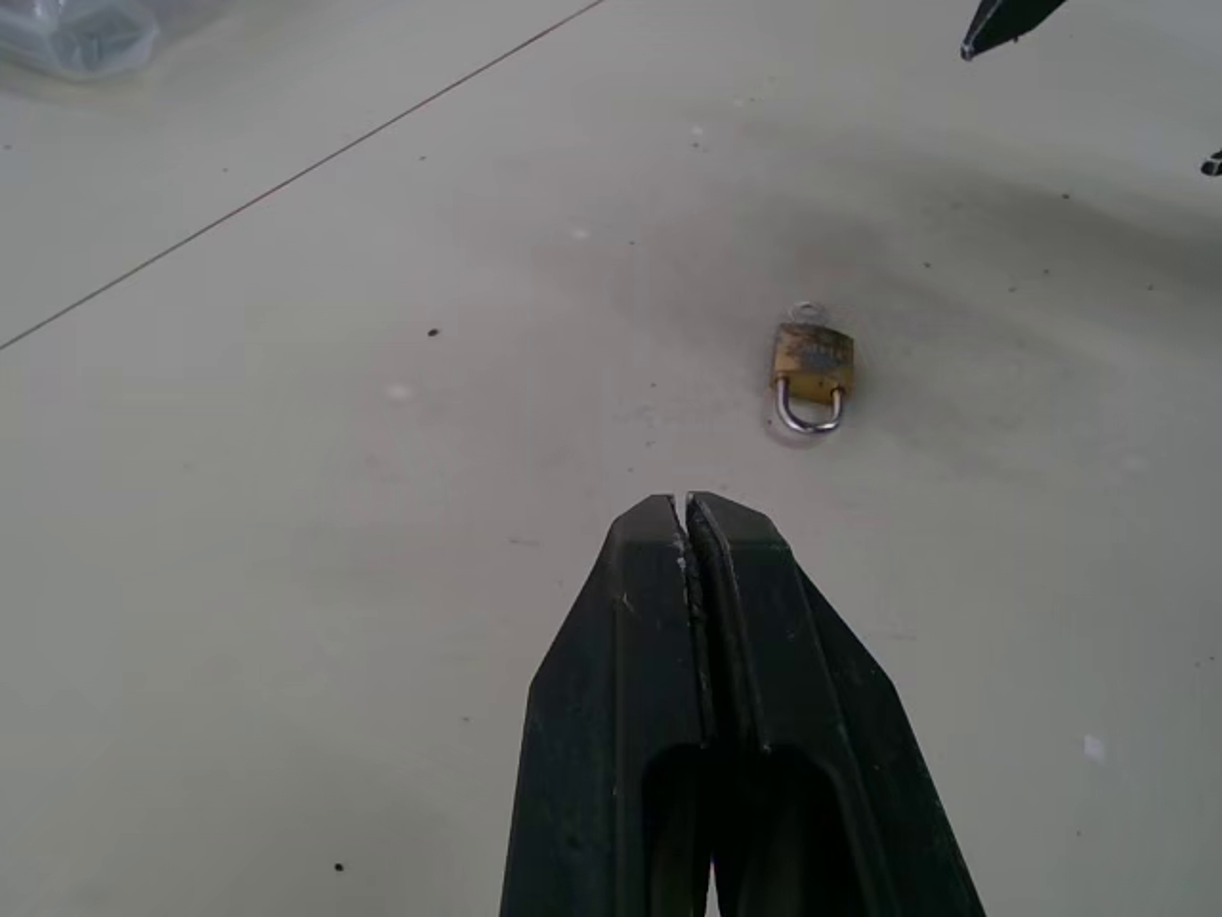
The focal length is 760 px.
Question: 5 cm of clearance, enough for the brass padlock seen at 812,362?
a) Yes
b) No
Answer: a)

